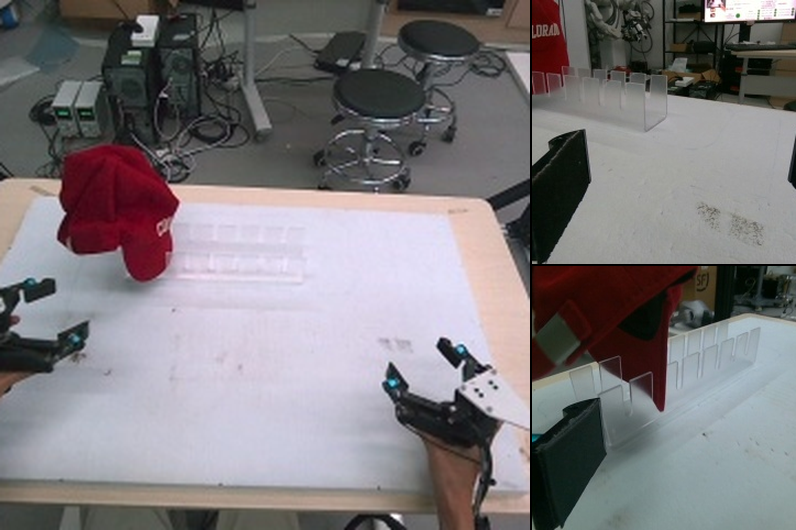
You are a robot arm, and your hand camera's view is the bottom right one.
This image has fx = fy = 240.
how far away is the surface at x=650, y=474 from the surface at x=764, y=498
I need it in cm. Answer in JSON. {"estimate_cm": 11}
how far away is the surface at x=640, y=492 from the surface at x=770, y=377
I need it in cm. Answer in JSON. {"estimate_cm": 31}
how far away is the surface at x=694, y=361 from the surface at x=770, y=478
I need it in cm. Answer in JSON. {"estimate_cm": 17}
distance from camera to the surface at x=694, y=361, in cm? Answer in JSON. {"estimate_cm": 32}
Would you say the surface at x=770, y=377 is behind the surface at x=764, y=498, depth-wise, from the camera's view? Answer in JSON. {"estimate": true}
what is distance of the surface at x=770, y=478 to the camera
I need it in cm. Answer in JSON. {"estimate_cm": 22}
